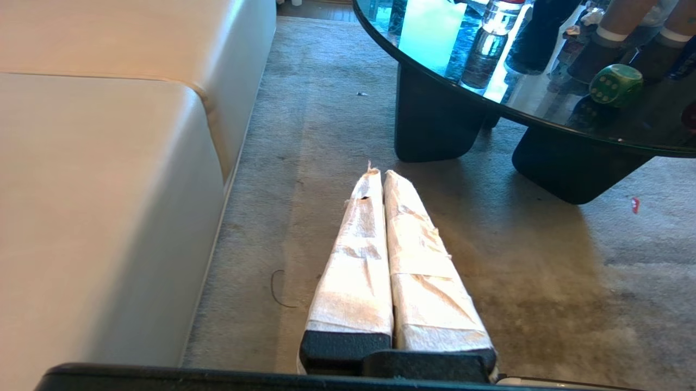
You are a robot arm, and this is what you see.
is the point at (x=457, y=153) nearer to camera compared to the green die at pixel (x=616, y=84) No.
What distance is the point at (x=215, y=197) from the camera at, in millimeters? About 643 mm from the camera.
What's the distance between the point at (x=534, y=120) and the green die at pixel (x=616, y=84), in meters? About 0.140 m apart.
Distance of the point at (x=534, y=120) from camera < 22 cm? No.
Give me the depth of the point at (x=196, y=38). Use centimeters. Estimated at 60.8 cm.
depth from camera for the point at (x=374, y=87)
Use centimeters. Estimated at 132.3 cm.
